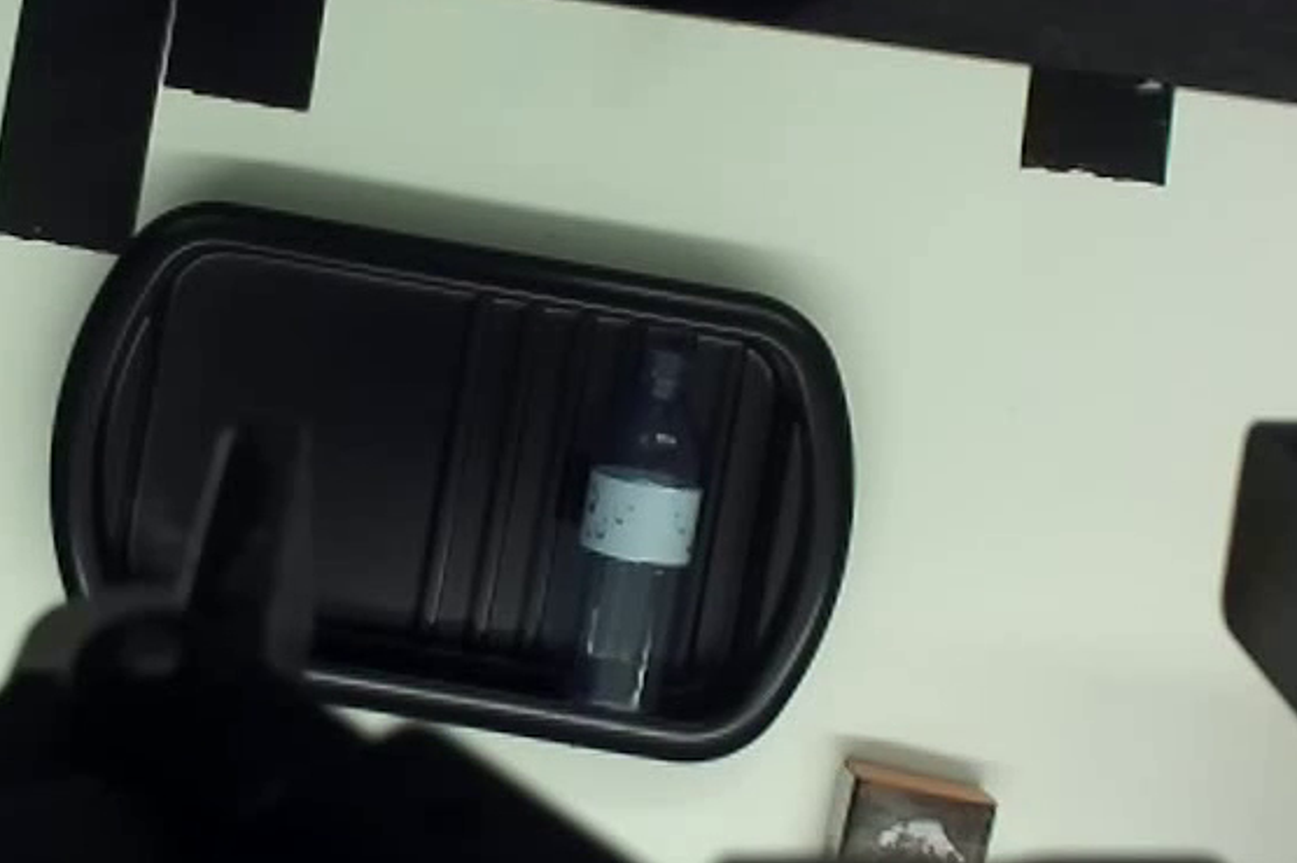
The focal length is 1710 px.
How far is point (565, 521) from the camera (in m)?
0.577
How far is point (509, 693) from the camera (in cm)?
55.6
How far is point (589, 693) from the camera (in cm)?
55.6
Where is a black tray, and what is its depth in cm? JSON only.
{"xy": [439, 353], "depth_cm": 57.7}
